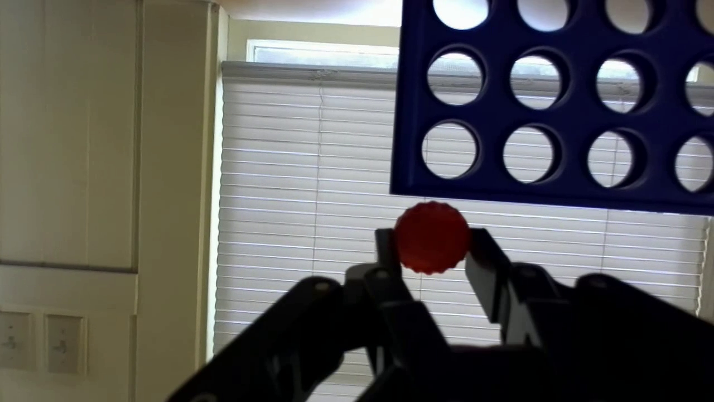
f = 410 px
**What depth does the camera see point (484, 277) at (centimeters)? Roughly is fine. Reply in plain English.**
Point (484, 277) lies at roughly 15 cm from the camera.

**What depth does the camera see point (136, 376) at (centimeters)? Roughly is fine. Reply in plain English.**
Point (136, 376) lies at roughly 79 cm from the camera.

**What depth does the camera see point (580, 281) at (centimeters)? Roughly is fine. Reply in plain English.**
Point (580, 281) lies at roughly 12 cm from the camera.

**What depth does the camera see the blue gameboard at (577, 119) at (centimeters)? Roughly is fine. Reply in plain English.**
The blue gameboard at (577, 119) lies at roughly 18 cm from the camera.

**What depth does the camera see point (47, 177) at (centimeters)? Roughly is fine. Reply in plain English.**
Point (47, 177) lies at roughly 77 cm from the camera.

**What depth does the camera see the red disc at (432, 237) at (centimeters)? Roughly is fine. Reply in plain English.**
The red disc at (432, 237) lies at roughly 15 cm from the camera.

